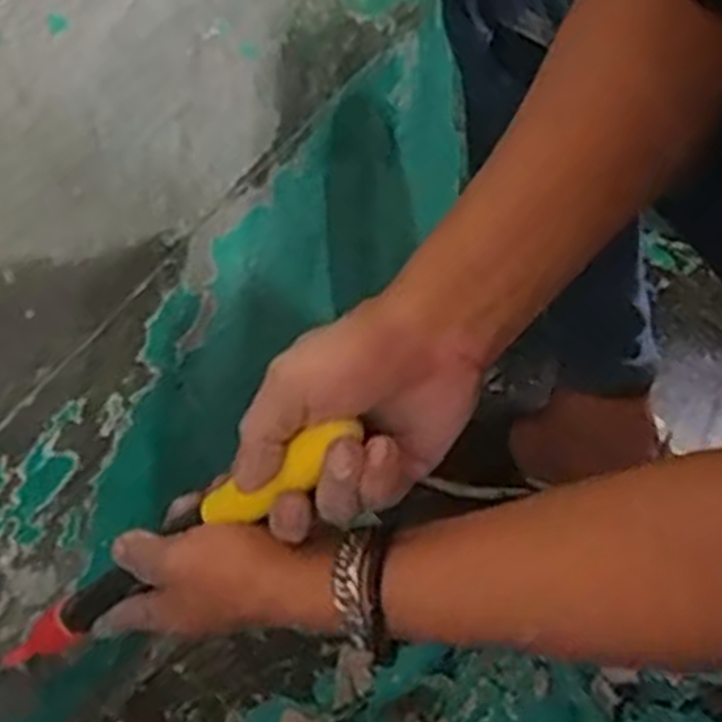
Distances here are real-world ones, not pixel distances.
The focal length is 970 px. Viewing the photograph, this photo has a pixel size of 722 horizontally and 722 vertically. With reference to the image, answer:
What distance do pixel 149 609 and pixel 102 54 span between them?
0.303 meters

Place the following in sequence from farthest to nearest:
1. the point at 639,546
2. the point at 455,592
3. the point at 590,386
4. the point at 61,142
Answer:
1. the point at 590,386
2. the point at 61,142
3. the point at 455,592
4. the point at 639,546

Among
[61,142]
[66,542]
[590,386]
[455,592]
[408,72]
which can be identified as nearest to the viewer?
[455,592]

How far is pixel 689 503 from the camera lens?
0.352m

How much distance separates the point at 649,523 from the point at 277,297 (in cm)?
47.4

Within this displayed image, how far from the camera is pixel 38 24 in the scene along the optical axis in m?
0.502

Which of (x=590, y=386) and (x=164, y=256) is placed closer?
(x=164, y=256)

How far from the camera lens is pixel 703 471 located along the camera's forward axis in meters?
0.360

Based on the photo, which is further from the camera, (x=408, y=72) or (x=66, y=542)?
(x=408, y=72)

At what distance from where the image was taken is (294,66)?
71.2 centimetres

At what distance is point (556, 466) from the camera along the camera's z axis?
786 millimetres

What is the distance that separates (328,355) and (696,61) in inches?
7.67

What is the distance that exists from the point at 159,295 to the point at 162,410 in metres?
0.086

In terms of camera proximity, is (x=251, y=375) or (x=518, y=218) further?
(x=251, y=375)

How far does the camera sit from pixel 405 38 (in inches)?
32.95

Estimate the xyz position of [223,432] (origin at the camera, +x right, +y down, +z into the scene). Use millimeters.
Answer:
(-105, 55, 749)

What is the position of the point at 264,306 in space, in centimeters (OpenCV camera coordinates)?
(-7.5, -4.2, 76.8)

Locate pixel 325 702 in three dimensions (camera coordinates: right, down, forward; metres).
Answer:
(-0.026, 0.253, 0.714)

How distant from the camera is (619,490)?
37.0 centimetres

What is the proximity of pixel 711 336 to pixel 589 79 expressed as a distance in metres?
0.609

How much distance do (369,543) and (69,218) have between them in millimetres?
266

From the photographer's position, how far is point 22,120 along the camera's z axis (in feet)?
1.669

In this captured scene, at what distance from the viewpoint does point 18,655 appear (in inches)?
23.33
